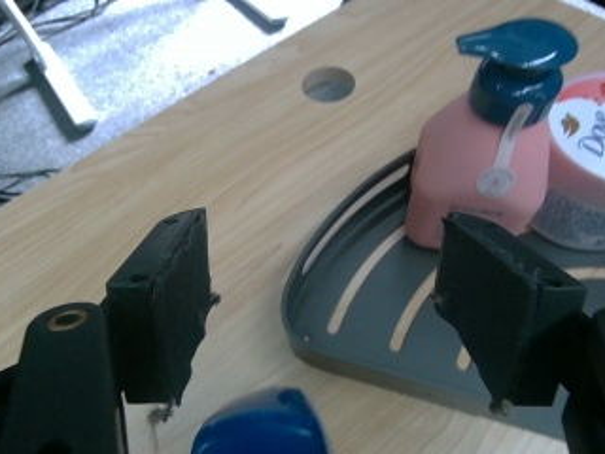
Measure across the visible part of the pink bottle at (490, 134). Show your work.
Real size ≈ 6.3 cm
Endpoints: (428, 121), (548, 147)
Size in pixels = √((548 - 428)² + (147 - 121)²) = 123 px
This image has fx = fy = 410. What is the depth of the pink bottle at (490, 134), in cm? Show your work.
Depth = focal length × real size / size in pixels = 410 × 6.3 / 123 = 21.0 cm
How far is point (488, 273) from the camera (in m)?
0.082
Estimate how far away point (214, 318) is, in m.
0.279
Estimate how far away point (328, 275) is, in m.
0.285
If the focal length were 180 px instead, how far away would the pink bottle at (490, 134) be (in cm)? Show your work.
Depth = focal length × real size / size in pixels = 180 × 6.3 / 123 = 9.2 cm
